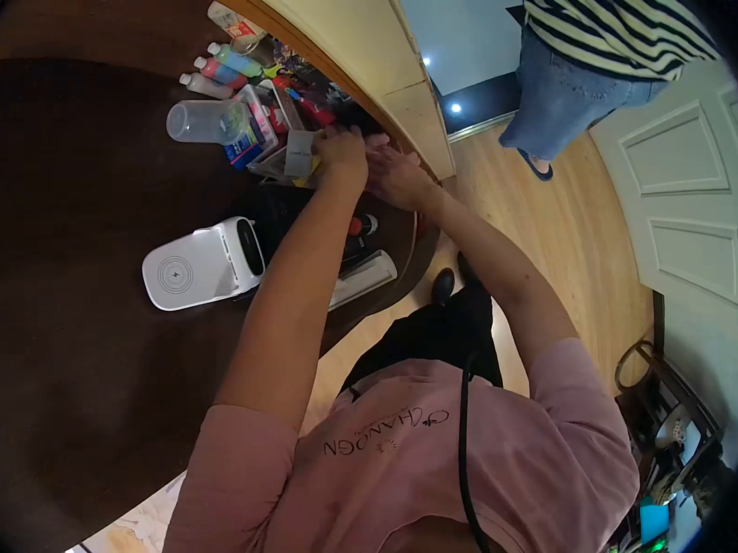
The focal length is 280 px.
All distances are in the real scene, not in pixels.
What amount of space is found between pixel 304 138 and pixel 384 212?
8.24 inches

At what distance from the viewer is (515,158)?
106.2cm

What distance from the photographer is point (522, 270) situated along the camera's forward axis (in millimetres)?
321

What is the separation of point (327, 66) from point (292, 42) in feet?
0.21

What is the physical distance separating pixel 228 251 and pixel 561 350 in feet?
1.28

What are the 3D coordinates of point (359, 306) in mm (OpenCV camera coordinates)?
(-19, 62, 588)

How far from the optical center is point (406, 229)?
21.44 inches

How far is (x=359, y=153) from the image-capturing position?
0.39 m

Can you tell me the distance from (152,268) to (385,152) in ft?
1.41

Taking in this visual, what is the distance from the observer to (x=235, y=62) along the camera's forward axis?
0.37 m

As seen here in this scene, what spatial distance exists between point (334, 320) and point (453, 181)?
2.947 feet

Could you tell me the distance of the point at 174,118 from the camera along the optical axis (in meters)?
0.30

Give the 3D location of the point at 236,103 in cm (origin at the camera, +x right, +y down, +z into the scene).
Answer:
(-23.6, -32.0, 40.9)

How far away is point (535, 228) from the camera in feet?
3.66

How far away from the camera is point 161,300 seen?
0.840 ft

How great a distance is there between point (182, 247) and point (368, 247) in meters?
0.36

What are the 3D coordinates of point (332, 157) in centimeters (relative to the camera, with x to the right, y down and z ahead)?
(-5.0, -16.8, 37.3)

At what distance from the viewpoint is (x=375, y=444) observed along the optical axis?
21.0 cm
